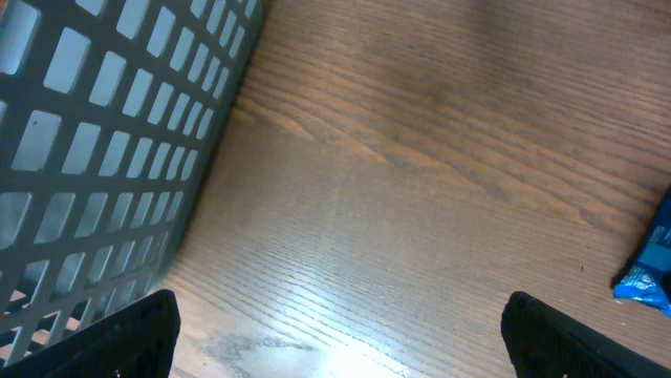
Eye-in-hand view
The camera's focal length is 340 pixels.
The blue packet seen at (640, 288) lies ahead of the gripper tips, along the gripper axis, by 5.4 in.
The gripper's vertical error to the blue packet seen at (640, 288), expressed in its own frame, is 4.5 in down.
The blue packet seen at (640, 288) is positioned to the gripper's right.
